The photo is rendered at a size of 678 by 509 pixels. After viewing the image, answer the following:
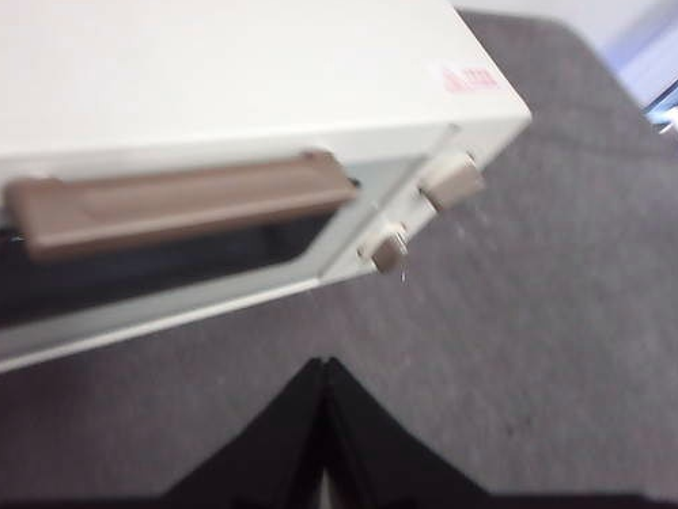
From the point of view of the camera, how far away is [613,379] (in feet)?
1.931

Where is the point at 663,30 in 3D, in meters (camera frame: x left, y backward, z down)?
(-0.662, -1.283, -0.458)

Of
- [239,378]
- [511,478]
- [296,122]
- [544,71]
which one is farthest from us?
[544,71]

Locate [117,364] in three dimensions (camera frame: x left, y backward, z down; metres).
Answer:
(0.136, -0.377, 0.068)

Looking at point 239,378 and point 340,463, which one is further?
point 239,378

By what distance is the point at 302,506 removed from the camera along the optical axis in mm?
98

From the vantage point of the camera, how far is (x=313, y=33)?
296mm

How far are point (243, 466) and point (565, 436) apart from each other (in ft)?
1.618

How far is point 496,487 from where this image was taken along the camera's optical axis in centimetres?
45.9

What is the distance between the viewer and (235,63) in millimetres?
259

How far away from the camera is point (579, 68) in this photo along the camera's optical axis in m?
0.965

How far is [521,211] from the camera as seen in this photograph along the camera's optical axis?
0.675m

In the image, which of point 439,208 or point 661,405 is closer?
point 439,208

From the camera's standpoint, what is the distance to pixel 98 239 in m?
0.201

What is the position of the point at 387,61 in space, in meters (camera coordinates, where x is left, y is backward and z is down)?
(-0.025, -0.312, -0.097)

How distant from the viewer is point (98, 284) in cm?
29.6

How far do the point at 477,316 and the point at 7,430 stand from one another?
0.376 meters

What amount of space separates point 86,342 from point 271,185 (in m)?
0.168

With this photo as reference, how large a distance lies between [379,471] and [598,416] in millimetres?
530

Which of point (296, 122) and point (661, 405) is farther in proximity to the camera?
point (661, 405)

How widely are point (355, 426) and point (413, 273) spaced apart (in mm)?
451

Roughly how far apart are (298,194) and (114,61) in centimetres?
8.5

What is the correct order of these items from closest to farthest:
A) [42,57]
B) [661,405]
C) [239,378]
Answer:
[42,57] < [239,378] < [661,405]
